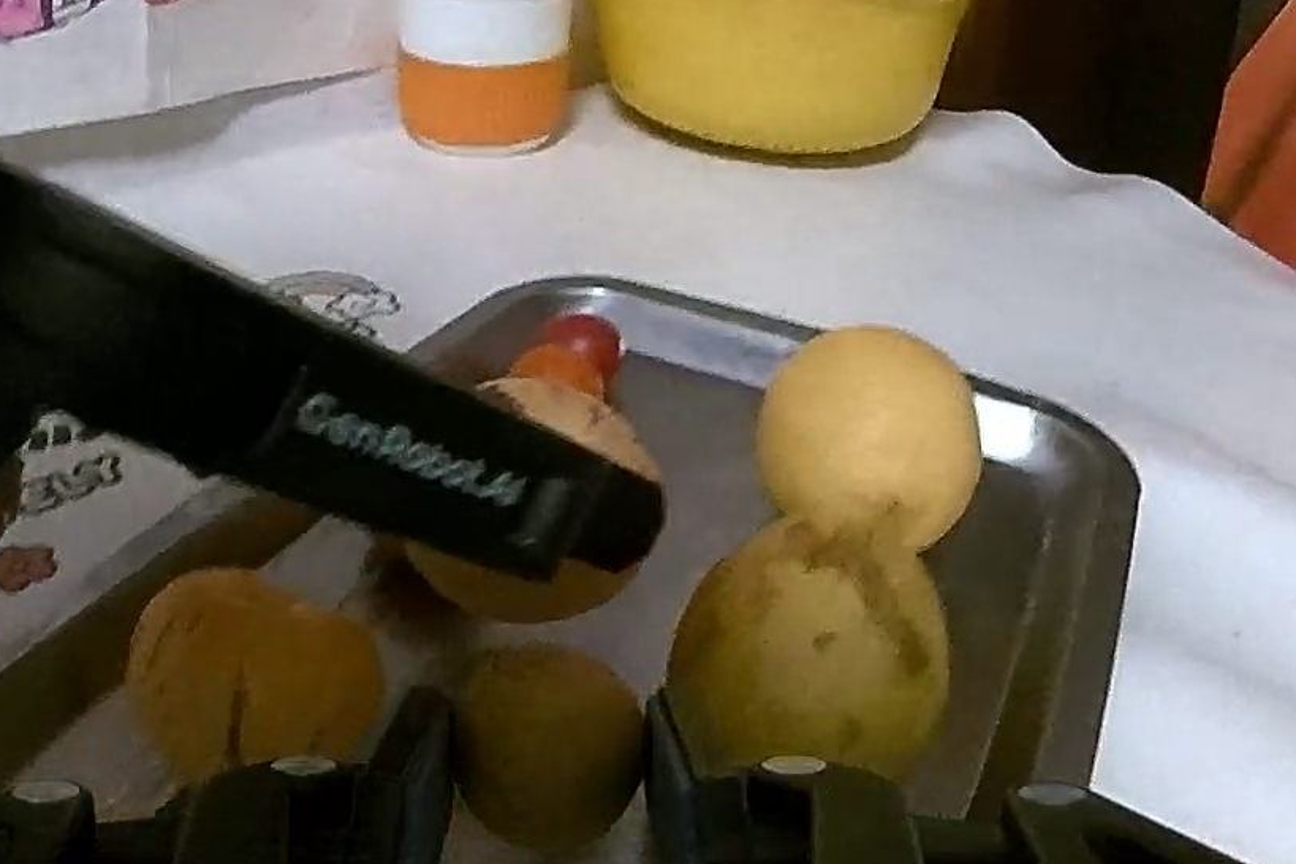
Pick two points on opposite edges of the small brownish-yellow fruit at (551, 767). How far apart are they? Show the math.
True span: about 2.6 cm
Endpoints: (541, 642), (558, 853)
Apparent span = sqrt((558 - 541)^2 + (853 - 642)^2) = 212 px
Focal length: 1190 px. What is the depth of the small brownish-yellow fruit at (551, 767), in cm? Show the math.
Distance = focal length * true span / apparent span = 1190 * 2.6 / 212 = 14.6 cm
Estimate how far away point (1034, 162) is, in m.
0.574
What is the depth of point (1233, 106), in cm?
69.9
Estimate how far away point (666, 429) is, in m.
0.338
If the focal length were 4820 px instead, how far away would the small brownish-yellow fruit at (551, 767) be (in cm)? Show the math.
Distance = focal length * true span / apparent span = 4820 * 2.6 / 212 = 59.1 cm
